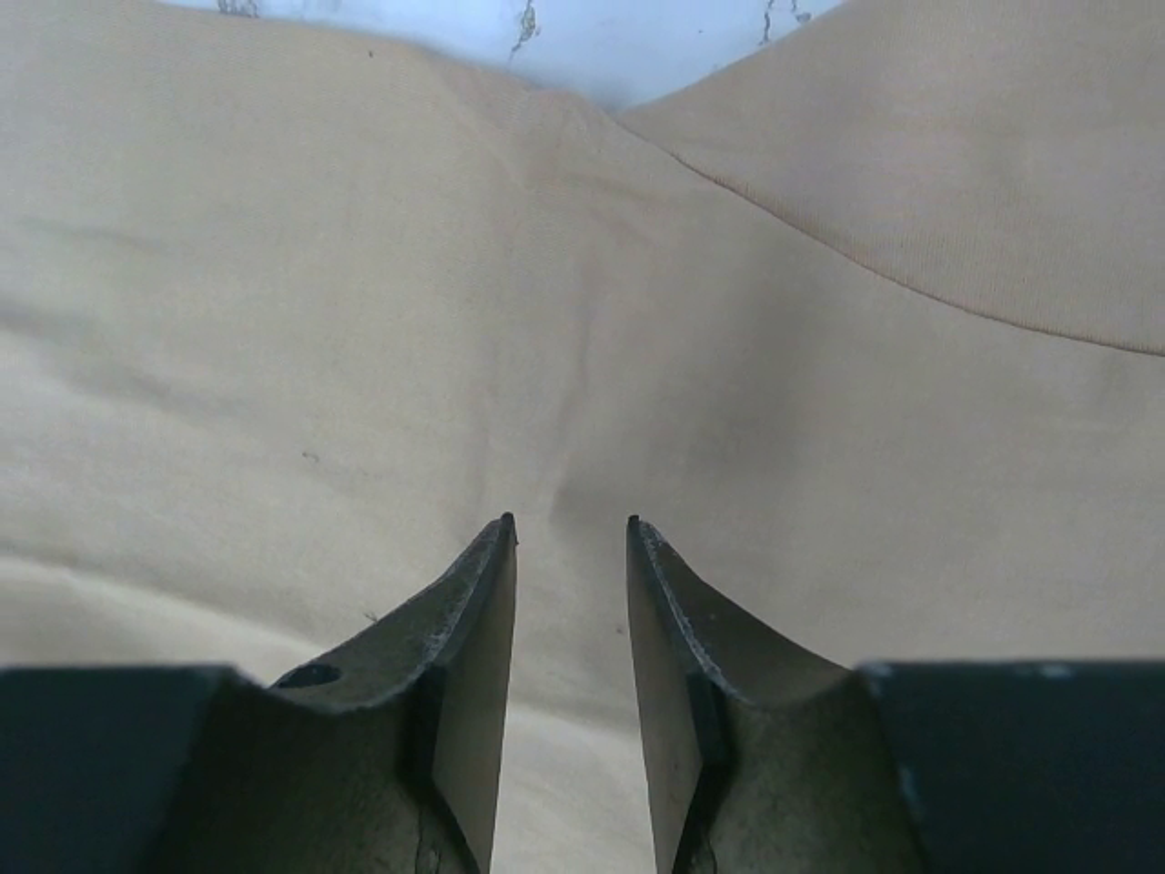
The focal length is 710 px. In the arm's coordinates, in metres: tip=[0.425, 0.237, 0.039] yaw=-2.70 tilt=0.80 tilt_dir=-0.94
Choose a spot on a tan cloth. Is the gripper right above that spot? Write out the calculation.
Tan cloth: at (350, 299)
Going straight down, the gripper lands at: (588, 518)
Offset right in the image ≈ -0.059 m
Offset up in the image ≈ 0.053 m
Image right, in the arm's axes = (cos(yaw), sin(yaw)) = (cos(-2.70), sin(-2.70)) = (-0.904, -0.427)
Image up, in the arm's axes = (-sin(yaw), cos(yaw)) = (0.427, -0.904)
Move = offset right * image right + offset up * image up = -0.059 * (-0.904, -0.427) + 0.053 * (0.427, -0.904) = (0.076, -0.023) m
New position = tip + move = (0.425, 0.237) + (0.076, -0.023) = (0.501, 0.214) m
Length of the move = sqrt(0.076^2 + (-0.023)^2) = 0.079 m
Lined up (within 0.02 m)? 0.079 >= 0.02, so no
